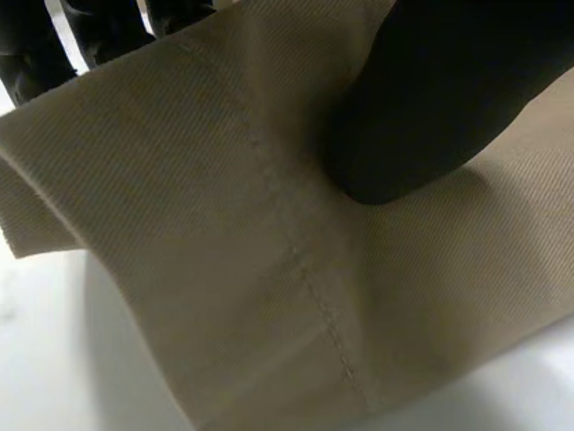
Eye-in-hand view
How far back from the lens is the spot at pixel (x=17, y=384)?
154 millimetres

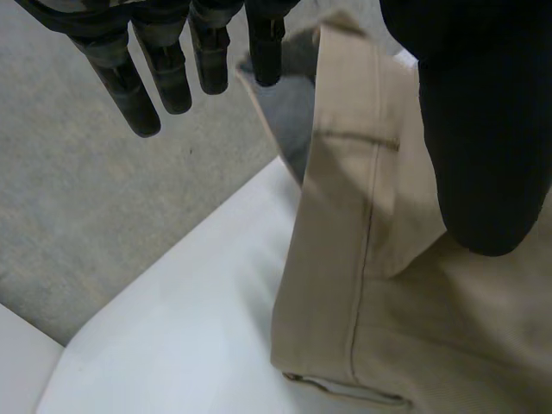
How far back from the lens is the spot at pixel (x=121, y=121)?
497 millimetres

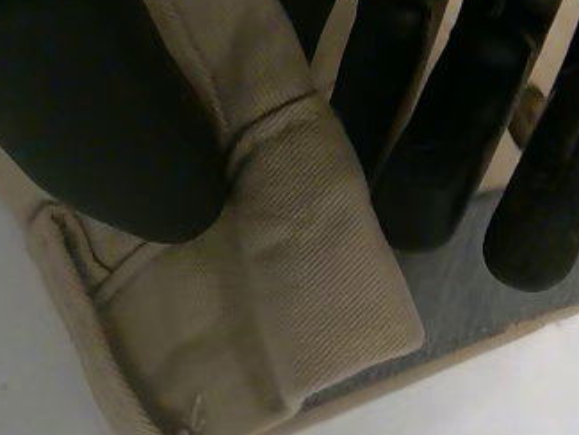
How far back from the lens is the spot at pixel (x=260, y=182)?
107 millimetres

